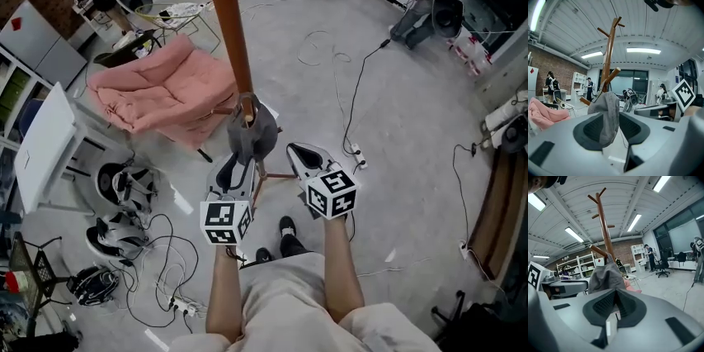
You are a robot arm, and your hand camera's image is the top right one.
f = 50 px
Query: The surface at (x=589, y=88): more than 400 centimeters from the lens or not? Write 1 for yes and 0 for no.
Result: 0
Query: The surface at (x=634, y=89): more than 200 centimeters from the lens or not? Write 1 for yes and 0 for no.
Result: 1
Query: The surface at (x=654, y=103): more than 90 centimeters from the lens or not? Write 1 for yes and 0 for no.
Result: 1
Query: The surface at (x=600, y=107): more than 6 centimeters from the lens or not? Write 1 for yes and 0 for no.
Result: 1
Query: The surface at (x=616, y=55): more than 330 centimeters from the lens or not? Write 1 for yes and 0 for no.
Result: 0
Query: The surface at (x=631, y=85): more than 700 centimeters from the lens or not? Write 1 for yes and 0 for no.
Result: 0
